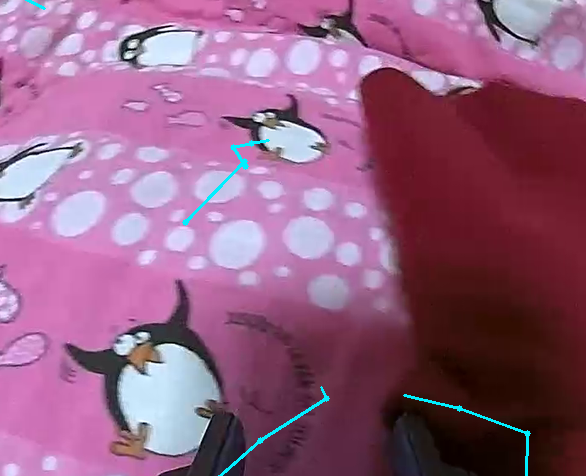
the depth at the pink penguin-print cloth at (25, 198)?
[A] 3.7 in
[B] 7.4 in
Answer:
[B] 7.4 in
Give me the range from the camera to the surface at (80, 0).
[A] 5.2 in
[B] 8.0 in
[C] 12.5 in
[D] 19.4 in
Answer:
[C] 12.5 in
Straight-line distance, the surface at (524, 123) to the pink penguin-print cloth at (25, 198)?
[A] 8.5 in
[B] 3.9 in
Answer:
[A] 8.5 in
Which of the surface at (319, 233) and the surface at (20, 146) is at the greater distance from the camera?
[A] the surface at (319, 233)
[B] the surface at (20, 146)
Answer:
[B] the surface at (20, 146)
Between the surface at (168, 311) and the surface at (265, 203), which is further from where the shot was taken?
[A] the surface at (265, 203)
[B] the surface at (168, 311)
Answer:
[A] the surface at (265, 203)
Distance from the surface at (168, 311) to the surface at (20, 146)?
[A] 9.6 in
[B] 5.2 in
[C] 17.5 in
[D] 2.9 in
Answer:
[B] 5.2 in
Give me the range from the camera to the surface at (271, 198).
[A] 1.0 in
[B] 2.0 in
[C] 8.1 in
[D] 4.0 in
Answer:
[C] 8.1 in
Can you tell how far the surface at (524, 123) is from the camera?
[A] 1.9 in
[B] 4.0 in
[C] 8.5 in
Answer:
[C] 8.5 in
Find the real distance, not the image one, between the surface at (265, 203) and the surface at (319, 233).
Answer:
1.0 in
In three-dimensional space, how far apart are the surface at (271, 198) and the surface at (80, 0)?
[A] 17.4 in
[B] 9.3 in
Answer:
[B] 9.3 in
